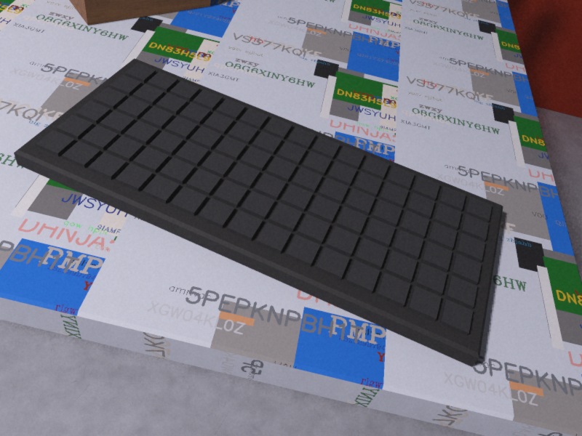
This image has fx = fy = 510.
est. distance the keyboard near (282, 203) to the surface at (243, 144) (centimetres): 5.5
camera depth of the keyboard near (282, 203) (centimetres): 32.7
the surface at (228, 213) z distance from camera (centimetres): 31.0
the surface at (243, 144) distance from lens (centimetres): 35.3
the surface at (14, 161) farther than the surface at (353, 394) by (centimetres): 4.6
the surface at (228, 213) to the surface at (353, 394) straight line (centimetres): 12.7
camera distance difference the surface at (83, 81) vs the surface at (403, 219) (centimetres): 6.0
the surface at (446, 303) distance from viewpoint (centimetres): 29.4
